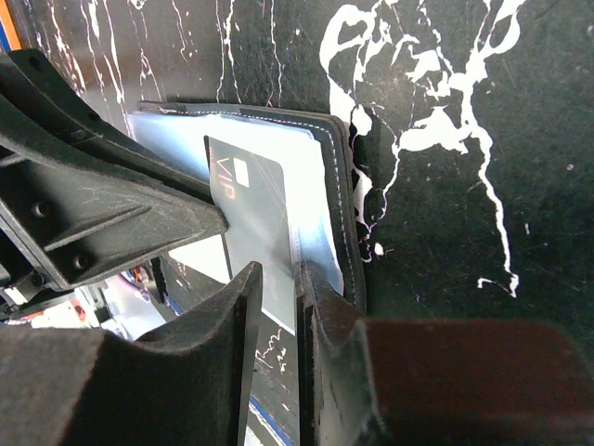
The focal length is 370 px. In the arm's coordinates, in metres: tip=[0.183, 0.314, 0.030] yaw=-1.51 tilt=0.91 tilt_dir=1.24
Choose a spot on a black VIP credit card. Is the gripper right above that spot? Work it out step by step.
Black VIP credit card: at (246, 180)
Spot straight below the gripper: (286, 262)
Offset right in the image ≈ -0.023 m
Offset up in the image ≈ 0.029 m
Image right, in the arm's axes = (cos(yaw), sin(yaw)) = (cos(-1.51), sin(-1.51)) = (0.061, -0.998)
Image up, in the arm's axes = (-sin(yaw), cos(yaw)) = (0.998, 0.061)
Move = offset right × image right + offset up × image up = -0.023 × (0.061, -0.998) + 0.029 × (0.998, 0.061) = (0.028, 0.025) m
Target = tip + move = (0.183, 0.314) + (0.028, 0.025) = (0.211, 0.339) m
Distance to move = √(0.028² + 0.025²) = 0.038 m
Lined up (within 0.02 m)? 0.038 ≥ 0.02, so no
